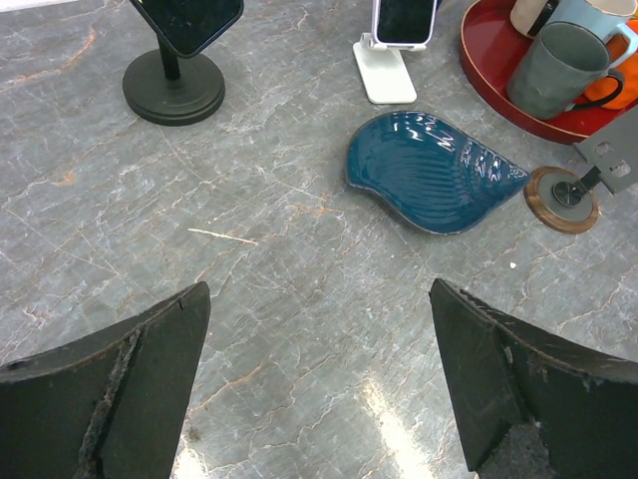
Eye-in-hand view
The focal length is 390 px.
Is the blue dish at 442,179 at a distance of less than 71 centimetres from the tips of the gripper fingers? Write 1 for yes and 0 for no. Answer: 1
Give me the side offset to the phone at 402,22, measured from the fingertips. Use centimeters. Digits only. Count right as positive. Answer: 9.4
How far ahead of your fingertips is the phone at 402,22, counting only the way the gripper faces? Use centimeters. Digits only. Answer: 40.6
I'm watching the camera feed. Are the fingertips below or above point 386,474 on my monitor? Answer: above
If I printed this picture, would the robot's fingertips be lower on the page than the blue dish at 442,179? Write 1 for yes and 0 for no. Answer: 1
